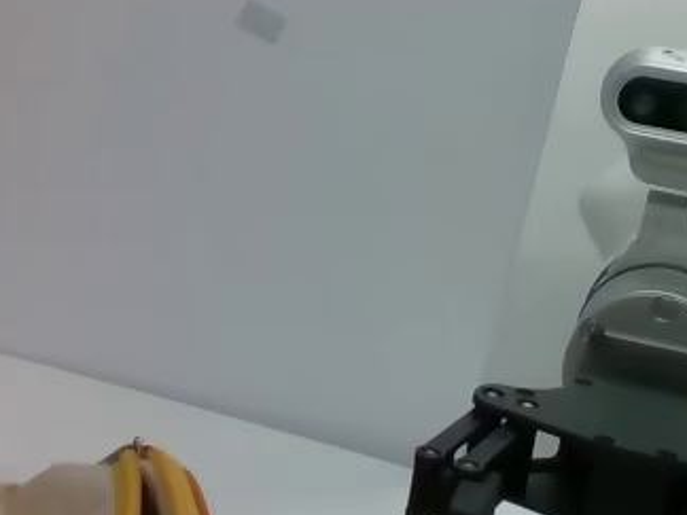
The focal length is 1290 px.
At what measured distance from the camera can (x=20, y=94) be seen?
85.9cm

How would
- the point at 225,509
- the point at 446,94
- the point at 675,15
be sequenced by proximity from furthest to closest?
the point at 675,15 > the point at 446,94 > the point at 225,509

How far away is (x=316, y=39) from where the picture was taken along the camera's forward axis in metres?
0.827

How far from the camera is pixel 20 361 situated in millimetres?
860

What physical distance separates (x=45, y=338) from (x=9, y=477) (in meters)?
0.232

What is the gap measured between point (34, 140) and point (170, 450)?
0.791 ft

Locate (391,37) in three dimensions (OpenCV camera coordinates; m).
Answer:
(0.030, -0.140, 0.820)

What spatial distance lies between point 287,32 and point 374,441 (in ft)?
0.889

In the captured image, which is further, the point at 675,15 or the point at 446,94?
the point at 675,15

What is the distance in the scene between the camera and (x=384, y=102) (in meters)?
0.825

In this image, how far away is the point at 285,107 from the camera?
834 mm

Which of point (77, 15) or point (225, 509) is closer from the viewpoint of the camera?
point (225, 509)

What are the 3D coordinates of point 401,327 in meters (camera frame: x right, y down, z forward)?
(0.038, 0.046, 0.837)

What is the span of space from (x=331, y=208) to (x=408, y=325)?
9.1 centimetres

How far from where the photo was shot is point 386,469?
0.812 m

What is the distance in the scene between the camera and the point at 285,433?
84.8cm

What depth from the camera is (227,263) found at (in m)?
0.849

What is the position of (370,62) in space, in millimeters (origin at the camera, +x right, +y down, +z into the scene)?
(17, -125, 824)

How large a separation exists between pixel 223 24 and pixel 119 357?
0.752 ft

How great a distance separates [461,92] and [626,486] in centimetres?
47.5

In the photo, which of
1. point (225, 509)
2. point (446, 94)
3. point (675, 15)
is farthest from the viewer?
point (675, 15)

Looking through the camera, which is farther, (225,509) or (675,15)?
(675,15)

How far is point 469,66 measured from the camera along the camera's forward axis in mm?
815
